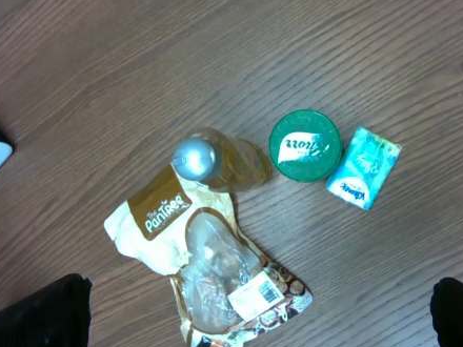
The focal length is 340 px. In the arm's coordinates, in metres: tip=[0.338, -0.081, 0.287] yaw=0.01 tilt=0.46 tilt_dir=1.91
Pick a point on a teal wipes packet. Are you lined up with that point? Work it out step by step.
Teal wipes packet: at (355, 182)
Going straight down, the gripper lands at: (312, 201)
Offset right in the image ≈ 0.044 m
Offset up in the image ≈ 0.023 m
Image right, in the arm's axes = (cos(yaw), sin(yaw)) = (cos(0.01), sin(0.01)) = (1.000, 0.010)
Image up, in the arm's axes = (-sin(yaw), cos(yaw)) = (-0.010, 1.000)
Move = offset right × image right + offset up × image up = 0.044 × (1.000, 0.010) + 0.023 × (-0.010, 1.000) = (0.044, 0.023) m
New position = tip + move = (0.338, -0.081) + (0.044, 0.023) = (0.382, -0.058) m
Distance to move = √(0.044² + 0.023²) = 0.050 m
Lined up (within 0.02 m)? 0.050 ≥ 0.02, so no
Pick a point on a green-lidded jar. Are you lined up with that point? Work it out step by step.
Green-lidded jar: at (306, 145)
Going straight down, the gripper lands at: (312, 201)
Offset right in the image ≈ -0.001 m
Offset up in the image ≈ 0.056 m
Image right, in the arm's axes = (cos(yaw), sin(yaw)) = (cos(0.01), sin(0.01)) = (1.000, 0.010)
Image up, in the arm's axes = (-sin(yaw), cos(yaw)) = (-0.010, 1.000)
Move = offset right × image right + offset up × image up = -0.001 × (1.000, 0.010) + 0.056 × (-0.010, 1.000) = (-0.002, 0.056) m
New position = tip + move = (0.338, -0.081) + (-0.002, 0.056) = (0.336, -0.025) m
Distance to move = √((-0.002)² + 0.056²) = 0.056 m
Lined up (within 0.02 m)? 0.056 ≥ 0.02, so no
